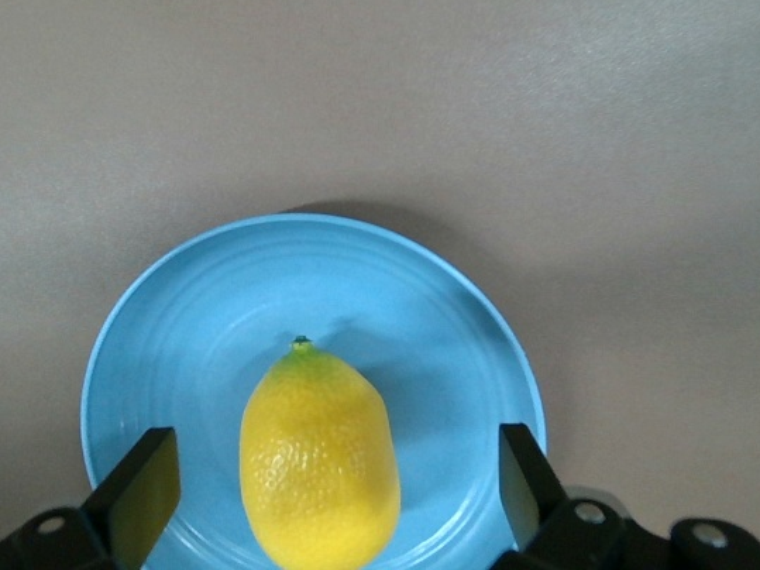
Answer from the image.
> Distance and direction, both horizontal and vertical, from the gripper's aim to the blue plate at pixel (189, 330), in meters? Positive means right and down.
(-0.071, -0.008)
> How far laterally do the gripper fingers have to travel to be aligned with the lemon, in meters? Count right as positive.
-0.009
> depth of the blue plate
(in meters)
0.241
> Guess how far the lemon is from the lens. (in meters)
0.189
